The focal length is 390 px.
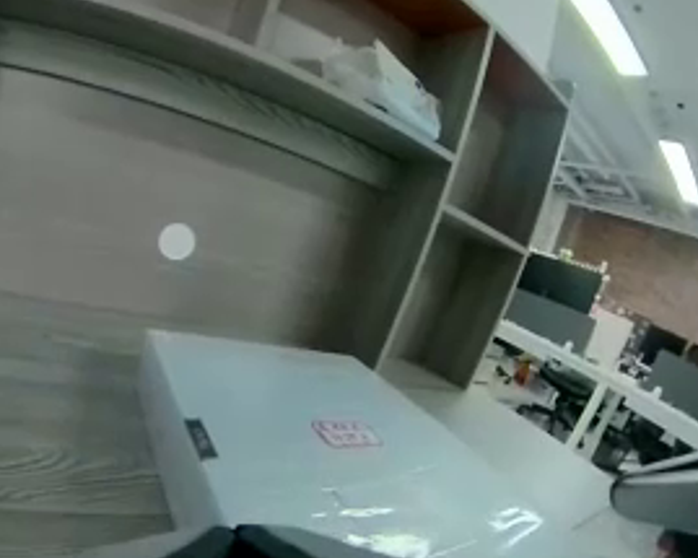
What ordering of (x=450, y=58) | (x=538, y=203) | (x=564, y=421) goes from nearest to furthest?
(x=450, y=58)
(x=538, y=203)
(x=564, y=421)

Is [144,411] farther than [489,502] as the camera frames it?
Yes

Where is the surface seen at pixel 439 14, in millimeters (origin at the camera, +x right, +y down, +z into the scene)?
(145, -378, 540)

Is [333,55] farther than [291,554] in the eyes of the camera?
Yes

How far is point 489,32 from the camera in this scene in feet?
1.742

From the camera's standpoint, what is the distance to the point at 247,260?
0.552 m

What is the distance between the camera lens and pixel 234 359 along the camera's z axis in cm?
31.4

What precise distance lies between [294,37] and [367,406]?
0.480 metres

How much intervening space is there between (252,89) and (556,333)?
2560 millimetres

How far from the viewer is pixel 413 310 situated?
0.770m

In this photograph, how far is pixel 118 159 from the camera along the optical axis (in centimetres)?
41.6

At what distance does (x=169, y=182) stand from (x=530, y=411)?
3898mm

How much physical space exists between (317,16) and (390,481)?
57.4 centimetres

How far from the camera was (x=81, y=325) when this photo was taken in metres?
0.365

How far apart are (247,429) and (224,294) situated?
0.357m

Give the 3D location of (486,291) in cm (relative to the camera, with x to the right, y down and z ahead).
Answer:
(25.5, 2.0, 74.7)

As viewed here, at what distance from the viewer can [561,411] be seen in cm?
344.0

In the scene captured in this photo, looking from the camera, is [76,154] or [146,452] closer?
[146,452]

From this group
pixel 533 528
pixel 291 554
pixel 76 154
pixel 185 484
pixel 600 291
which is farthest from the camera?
pixel 600 291

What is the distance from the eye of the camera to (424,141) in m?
0.509

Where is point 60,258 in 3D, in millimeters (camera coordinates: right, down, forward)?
(-348, -37, 400)

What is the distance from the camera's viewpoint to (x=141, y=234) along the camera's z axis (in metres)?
0.454

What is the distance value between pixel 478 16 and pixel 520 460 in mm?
592
